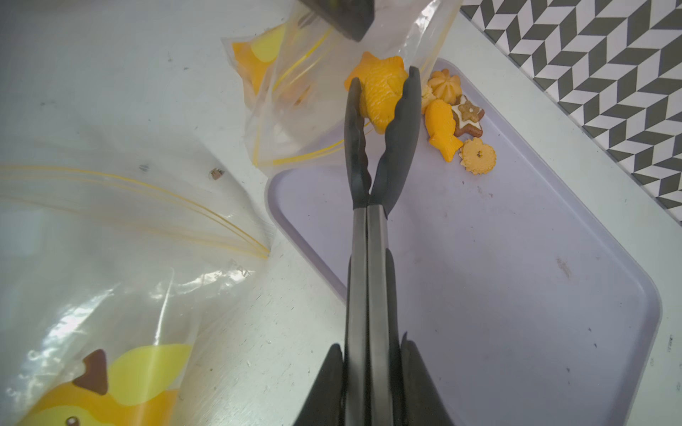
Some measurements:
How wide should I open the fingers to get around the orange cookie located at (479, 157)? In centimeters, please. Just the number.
4.2

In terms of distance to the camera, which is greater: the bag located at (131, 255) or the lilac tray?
lilac tray

